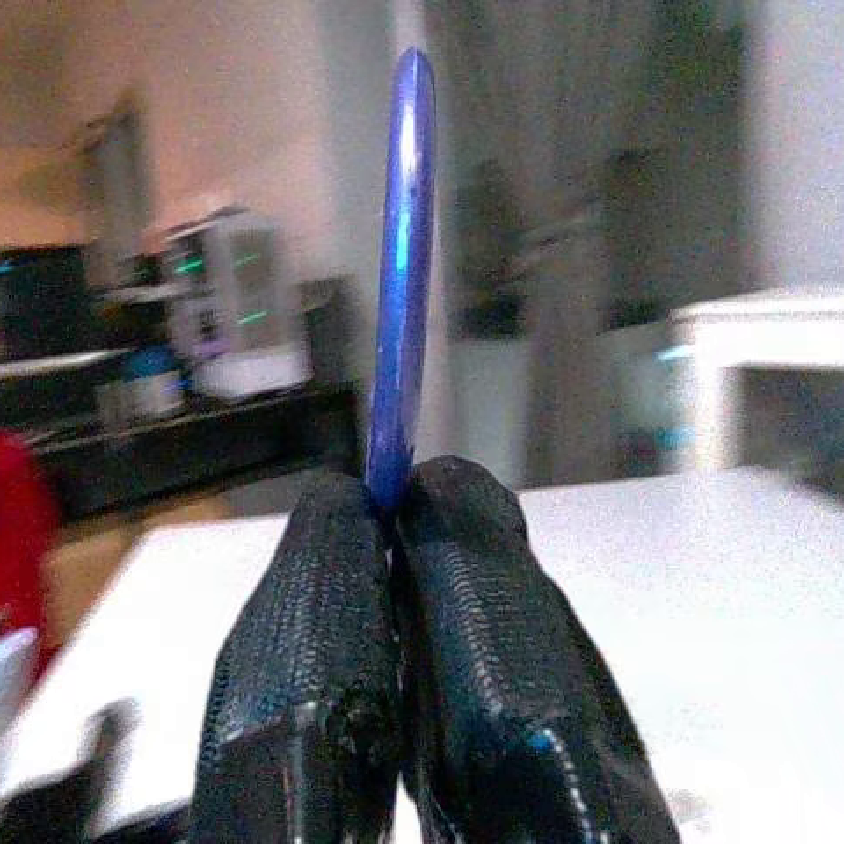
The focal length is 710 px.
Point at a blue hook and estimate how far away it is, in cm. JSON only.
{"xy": [396, 264], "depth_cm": 7.8}
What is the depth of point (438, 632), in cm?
6.5
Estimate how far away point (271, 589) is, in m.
0.068
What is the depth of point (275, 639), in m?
0.062
